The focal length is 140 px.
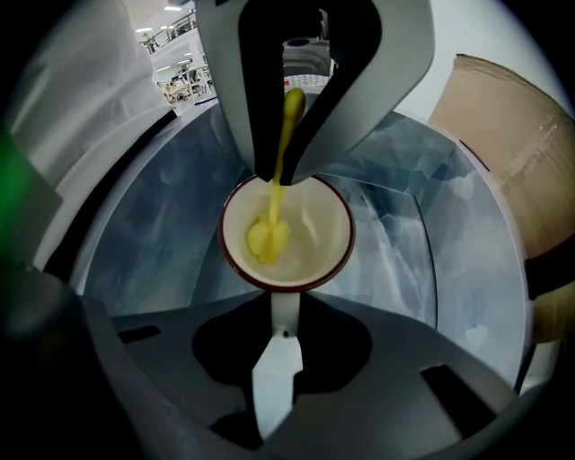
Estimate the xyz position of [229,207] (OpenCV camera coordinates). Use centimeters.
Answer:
(-4.4, -1.4, 9.8)

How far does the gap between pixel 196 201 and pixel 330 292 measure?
180 mm

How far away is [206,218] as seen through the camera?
151 millimetres

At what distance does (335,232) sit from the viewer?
0.334 ft

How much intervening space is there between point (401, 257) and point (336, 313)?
17.5cm

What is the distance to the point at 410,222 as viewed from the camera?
7.50 inches

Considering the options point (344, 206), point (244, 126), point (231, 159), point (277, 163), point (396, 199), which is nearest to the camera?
point (244, 126)

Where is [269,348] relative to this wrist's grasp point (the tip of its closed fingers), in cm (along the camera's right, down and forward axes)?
(-1.2, 7.8, 0.9)

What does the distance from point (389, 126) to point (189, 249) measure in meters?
0.288

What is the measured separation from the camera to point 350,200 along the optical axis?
0.204m

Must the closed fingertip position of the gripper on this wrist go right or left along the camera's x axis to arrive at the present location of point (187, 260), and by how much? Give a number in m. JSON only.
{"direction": "left", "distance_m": 0.101}

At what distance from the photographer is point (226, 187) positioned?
185 mm

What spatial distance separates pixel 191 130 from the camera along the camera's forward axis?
97 mm

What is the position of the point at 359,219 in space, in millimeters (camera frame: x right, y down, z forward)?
(109, -10, 190)

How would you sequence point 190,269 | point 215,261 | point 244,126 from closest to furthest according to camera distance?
point 244,126, point 190,269, point 215,261

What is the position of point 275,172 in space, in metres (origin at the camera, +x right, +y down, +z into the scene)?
(-0.007, -0.031, 0.075)

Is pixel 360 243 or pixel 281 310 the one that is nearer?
pixel 281 310

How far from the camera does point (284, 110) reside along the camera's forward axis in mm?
53

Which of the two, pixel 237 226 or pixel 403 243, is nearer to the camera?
pixel 237 226

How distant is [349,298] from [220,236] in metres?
0.153

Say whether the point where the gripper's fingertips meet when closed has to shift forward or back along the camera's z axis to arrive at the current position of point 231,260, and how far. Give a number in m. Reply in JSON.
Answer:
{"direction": "back", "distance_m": 0.025}

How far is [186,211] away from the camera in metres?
0.116

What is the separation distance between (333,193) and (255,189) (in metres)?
0.063

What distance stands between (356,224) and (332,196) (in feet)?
0.350

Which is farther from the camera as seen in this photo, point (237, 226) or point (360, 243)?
point (360, 243)

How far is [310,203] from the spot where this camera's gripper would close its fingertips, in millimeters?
77

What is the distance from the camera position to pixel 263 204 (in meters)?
0.113
